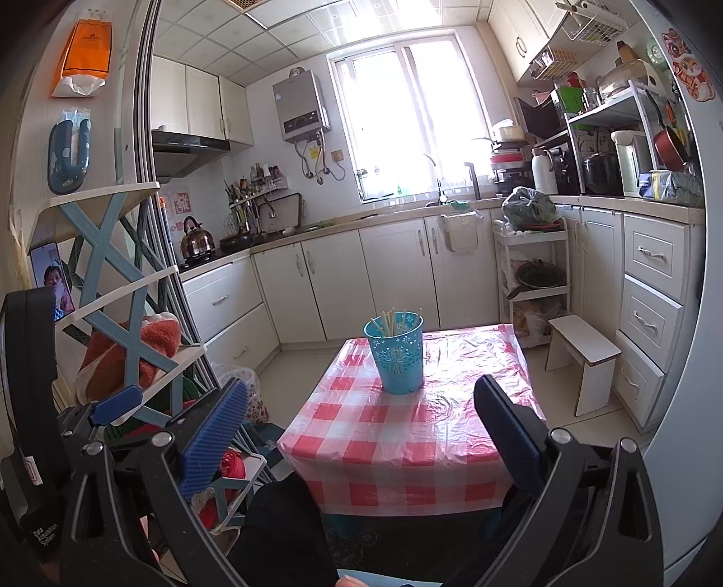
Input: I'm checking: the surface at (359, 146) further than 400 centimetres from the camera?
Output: No.
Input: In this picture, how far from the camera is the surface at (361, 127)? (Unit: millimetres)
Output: The surface at (361, 127) sits about 1847 millimetres away.
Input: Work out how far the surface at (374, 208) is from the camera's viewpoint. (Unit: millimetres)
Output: Looks like 2015 millimetres.
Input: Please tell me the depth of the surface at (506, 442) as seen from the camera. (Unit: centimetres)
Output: The camera is 8.4 centimetres from the surface at (506, 442).
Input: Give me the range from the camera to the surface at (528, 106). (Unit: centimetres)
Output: About 118.6 centimetres from the camera.
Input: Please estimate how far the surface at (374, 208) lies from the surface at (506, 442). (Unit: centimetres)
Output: That's roughly 207.6 centimetres.
